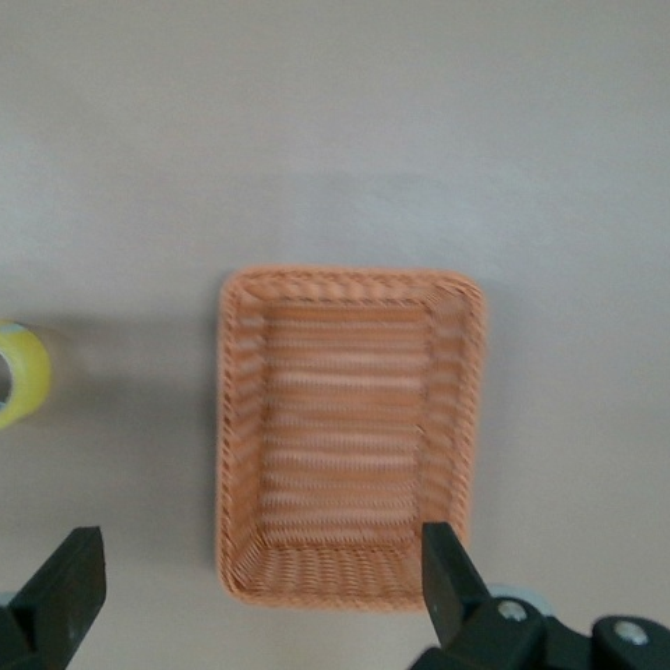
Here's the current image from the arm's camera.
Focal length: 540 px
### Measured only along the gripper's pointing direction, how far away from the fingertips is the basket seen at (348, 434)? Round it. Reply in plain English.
The approach-axis offset between the TCP and the basket seen at (348, 434) is 16 in.

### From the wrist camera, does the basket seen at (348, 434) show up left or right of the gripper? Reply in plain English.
With the gripper as reference, the basket seen at (348, 434) sits to the right.

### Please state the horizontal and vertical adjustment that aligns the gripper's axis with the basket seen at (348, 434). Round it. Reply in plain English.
To line the gripper up with the basket seen at (348, 434) in its own frame, it should move 3 in to the right and 4 in down.

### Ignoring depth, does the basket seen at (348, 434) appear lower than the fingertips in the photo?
No.

